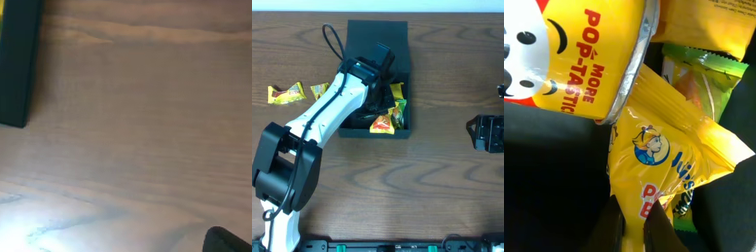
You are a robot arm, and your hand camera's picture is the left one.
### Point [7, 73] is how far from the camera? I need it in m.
0.320 metres.

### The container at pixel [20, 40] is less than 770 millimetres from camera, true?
Yes.

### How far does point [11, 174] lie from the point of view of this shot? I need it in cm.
36.5 centimetres.

